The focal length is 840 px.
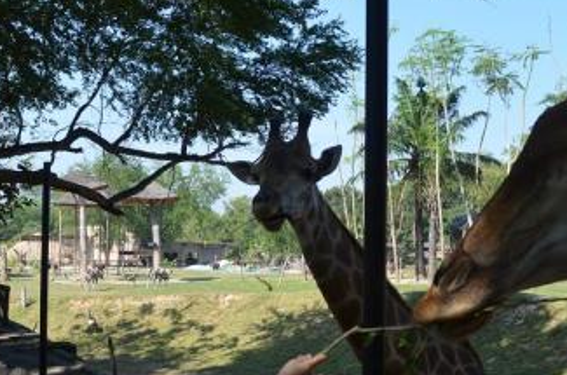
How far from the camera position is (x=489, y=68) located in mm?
37461

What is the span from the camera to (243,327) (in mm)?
20540

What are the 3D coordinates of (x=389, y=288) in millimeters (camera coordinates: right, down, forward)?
(527, 501, 4145)

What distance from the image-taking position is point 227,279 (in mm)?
38608

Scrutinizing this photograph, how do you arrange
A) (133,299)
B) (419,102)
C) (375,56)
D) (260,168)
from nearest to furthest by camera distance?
1. (375,56)
2. (260,168)
3. (133,299)
4. (419,102)

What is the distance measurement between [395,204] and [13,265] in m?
31.7

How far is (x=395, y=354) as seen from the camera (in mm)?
3941

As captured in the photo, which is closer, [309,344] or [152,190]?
[309,344]

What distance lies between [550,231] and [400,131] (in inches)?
1670

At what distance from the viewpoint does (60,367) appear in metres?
9.54

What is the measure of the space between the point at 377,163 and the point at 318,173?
3.48 metres

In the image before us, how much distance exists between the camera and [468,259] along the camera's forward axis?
6.61 feet

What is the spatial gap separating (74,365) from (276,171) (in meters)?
5.56

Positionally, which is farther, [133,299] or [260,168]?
[133,299]

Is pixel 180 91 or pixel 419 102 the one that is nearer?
pixel 180 91

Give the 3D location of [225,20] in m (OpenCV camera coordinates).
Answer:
(-0.67, -1.97, 10.05)

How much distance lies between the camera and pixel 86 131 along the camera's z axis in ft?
34.5

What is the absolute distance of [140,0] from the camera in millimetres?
9847

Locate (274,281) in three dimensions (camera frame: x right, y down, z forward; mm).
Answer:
(-374, 4110, 36639)

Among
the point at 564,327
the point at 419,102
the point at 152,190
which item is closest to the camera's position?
the point at 564,327

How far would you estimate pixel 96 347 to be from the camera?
21455 mm

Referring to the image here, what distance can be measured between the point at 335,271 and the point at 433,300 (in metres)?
2.63

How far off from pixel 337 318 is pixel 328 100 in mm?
7141
